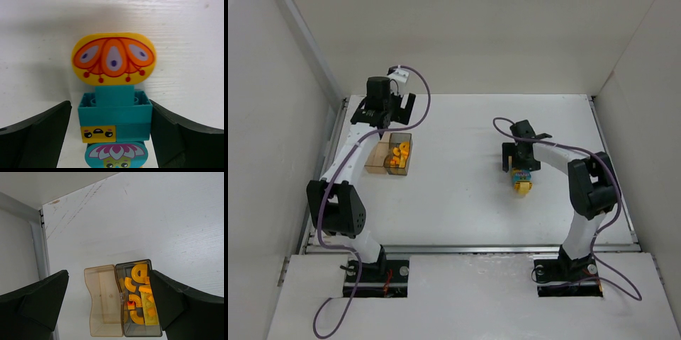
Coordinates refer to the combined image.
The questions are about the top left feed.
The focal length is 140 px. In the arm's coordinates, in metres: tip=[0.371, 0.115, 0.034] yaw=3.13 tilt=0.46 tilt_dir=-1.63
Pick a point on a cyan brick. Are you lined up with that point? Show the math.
Cyan brick: pixel (115, 112)
Spot straight below the gripper: (107, 103)
Error right in the picture: about 0.007 m
Error up in the picture: about 0.009 m, after correcting for the viewing angle (in raw pixels, the point is below the landing spot)
Picture right, in the arm's axes = (cos(yaw), sin(yaw)) = (cos(3.13), sin(3.13)) = (-1.000, 0.012)
Picture up, in the arm's axes = (-sin(yaw), cos(yaw)) = (-0.012, -1.000)
Move = error right * picture right + error up * picture up = 0.007 * (-1.000, 0.012) + 0.009 * (-0.012, -1.000) = (-0.007, -0.009) m
Target = tip + move = (0.371, 0.115) + (-0.007, -0.009) = (0.364, 0.106) m
Distance to move = sqrt((-0.007)^2 + (-0.009)^2) = 0.011 m
Lined up (within 0.02 m)? 0.011 < 0.02, so yes
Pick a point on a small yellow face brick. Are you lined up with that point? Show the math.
Small yellow face brick: pixel (98, 133)
Spot straight below the gripper: (107, 103)
Error right in the picture: about -0.009 m
Error up in the picture: about -0.013 m
Picture right, in the arm's axes = (cos(yaw), sin(yaw)) = (cos(3.13), sin(3.13)) = (-1.000, 0.012)
Picture up, in the arm's axes = (-sin(yaw), cos(yaw)) = (-0.012, -1.000)
Move = error right * picture right + error up * picture up = -0.009 * (-1.000, 0.012) + (-0.013) * (-0.012, -1.000) = (0.009, 0.013) m
Target = tip + move = (0.371, 0.115) + (0.009, 0.013) = (0.380, 0.128) m
Distance to move = sqrt(0.009^2 + 0.013^2) = 0.016 m
Lined up (within 0.02 m)? 0.016 < 0.02, so yes
